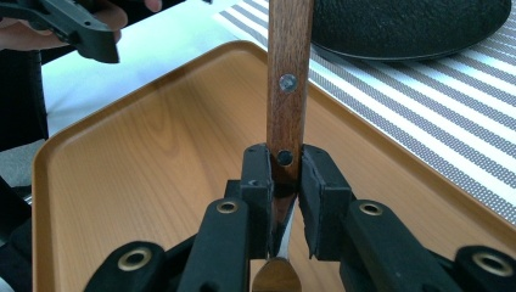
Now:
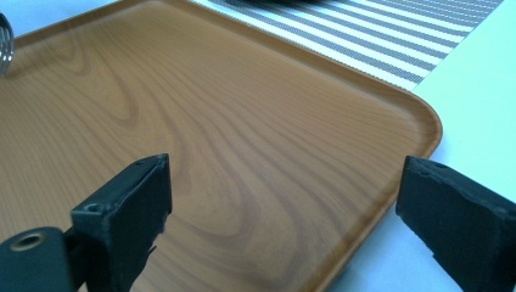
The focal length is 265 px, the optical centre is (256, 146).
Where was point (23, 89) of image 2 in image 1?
[122, 168]
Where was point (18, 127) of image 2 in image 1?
[119, 220]
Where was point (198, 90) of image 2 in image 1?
hidden
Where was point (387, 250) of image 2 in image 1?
out of view
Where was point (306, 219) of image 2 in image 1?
out of view
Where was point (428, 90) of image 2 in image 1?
out of view
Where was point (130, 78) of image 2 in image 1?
[218, 169]
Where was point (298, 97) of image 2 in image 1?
hidden
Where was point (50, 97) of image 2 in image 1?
[144, 184]
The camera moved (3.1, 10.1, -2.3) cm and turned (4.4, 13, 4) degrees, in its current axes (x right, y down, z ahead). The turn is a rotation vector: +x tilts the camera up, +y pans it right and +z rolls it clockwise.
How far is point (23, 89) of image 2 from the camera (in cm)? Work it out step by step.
In image 1: (122, 168)
Lens distortion: small
With the camera's turn undone = (122, 168) rotated by (-4.4, -13, -4) degrees = (36, 207)
Parallax in y = 207 - 89 = 118 px
Pixels from centre = 207 - 146 = 61 px
Depth = (focal length * move down - pixels from centre * move ahead) / parallax = (265 * 10.1 - 61 * (-2.3)) / 118 = (2676.5 - (-140.3)) / 118 = 2816.8 / 118 = 23.9 cm
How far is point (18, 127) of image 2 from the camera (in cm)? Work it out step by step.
In image 1: (119, 220)
Lens distortion: small
With the camera's turn undone = (119, 220) rotated by (-4.4, -13, -4) degrees = (33, 271)
Parallax in y = 271 - 127 = 144 px
Pixels from centre = 271 - 146 = 125 px
Depth = (focal length * move down - pixels from centre * move ahead) / parallax = (265 * 10.1 - 125 * (-2.3)) / 144 = (2676.5 - (-287.5)) / 144 = 2964 / 144 = 20.6 cm
